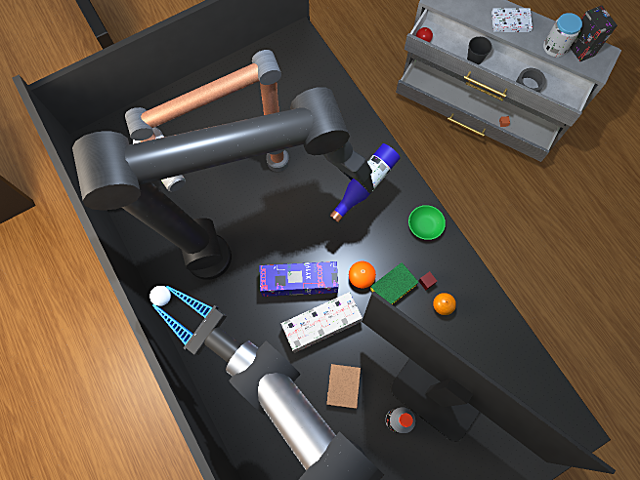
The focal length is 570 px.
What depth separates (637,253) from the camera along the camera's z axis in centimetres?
240.4

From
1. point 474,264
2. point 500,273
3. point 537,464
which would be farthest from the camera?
point 500,273

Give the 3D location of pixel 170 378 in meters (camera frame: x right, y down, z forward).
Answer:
(-0.335, 0.309, 1.286)

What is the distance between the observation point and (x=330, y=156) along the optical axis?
129.3cm

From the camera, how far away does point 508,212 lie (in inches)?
97.02

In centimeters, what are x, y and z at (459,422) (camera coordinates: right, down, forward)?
(35.7, 46.8, 148.3)

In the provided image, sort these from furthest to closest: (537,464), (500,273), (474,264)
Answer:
(500,273) → (474,264) → (537,464)

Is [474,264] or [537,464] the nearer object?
[537,464]

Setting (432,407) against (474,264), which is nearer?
(432,407)

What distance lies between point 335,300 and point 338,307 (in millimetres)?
22

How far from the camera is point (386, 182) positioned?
169.7 centimetres

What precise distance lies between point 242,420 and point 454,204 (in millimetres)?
1399

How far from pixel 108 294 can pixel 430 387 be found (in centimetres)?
146.9

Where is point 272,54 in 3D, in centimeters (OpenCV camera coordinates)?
(-10.6, -41.3, 125.7)

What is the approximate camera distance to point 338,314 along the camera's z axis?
1.52 metres

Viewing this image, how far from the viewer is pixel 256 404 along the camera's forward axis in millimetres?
1094

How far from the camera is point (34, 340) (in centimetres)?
231.6

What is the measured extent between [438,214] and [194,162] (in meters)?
0.82

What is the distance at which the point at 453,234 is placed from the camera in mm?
1647

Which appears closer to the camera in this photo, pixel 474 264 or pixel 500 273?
pixel 474 264

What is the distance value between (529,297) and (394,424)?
1.22m

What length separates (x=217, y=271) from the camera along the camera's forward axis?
5.195 feet

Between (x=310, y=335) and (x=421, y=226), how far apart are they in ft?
1.49
